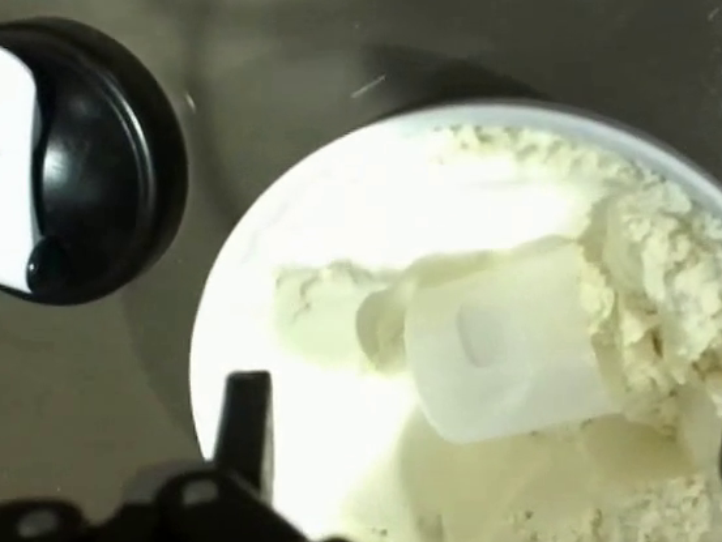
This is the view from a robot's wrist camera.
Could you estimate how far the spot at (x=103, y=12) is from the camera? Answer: 12.2 inches
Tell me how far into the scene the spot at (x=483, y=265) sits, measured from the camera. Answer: 10.8 inches
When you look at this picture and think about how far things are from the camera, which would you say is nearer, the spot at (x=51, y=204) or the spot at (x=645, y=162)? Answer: the spot at (x=645, y=162)
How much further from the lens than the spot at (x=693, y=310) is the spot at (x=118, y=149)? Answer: 2.8 inches
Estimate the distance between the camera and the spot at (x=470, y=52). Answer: 11.3 inches
